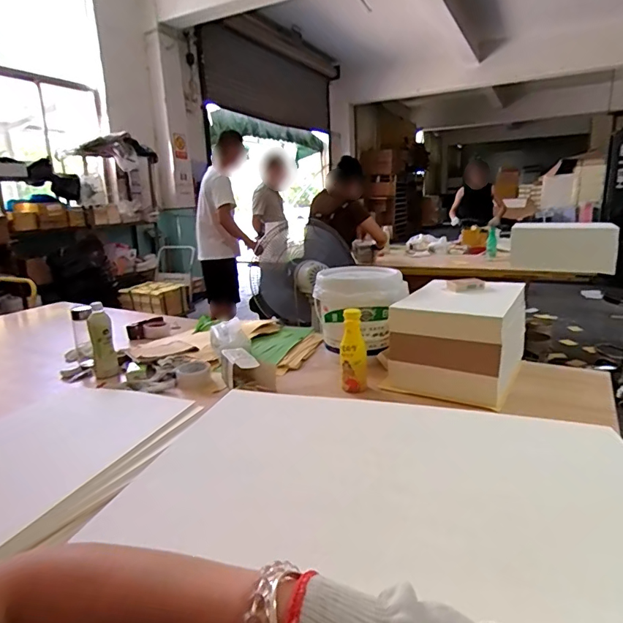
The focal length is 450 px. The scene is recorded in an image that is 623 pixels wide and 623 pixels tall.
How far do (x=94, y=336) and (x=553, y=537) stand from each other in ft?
3.781

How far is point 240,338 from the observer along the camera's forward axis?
1.279m

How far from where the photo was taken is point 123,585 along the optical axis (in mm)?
254

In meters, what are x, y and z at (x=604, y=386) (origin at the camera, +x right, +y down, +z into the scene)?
(0.693, 0.177, 1.062)

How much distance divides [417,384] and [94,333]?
87.4 cm

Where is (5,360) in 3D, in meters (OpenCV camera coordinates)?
(-0.995, 0.160, 1.459)

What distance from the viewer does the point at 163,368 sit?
1.248m

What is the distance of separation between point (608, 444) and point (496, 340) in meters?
0.481

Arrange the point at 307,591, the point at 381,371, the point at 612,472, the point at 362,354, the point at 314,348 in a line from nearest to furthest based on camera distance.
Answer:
the point at 307,591 → the point at 612,472 → the point at 362,354 → the point at 381,371 → the point at 314,348

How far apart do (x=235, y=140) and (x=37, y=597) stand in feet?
9.073

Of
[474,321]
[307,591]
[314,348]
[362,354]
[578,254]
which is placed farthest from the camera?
[578,254]

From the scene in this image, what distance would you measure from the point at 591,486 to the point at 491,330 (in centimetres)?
52.1

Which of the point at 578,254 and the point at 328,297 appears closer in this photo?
the point at 328,297

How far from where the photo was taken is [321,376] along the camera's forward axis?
48.80 inches

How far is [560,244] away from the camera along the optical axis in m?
2.405

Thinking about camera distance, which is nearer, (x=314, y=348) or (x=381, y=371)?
(x=381, y=371)

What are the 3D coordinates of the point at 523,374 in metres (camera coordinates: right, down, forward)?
(0.551, 0.163, 1.169)

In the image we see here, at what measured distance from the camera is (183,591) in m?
0.250

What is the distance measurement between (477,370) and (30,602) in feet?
3.048

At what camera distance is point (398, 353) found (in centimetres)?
111.8

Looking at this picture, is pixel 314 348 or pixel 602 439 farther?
pixel 314 348

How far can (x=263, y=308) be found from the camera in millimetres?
2187

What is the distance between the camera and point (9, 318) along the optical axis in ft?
7.091
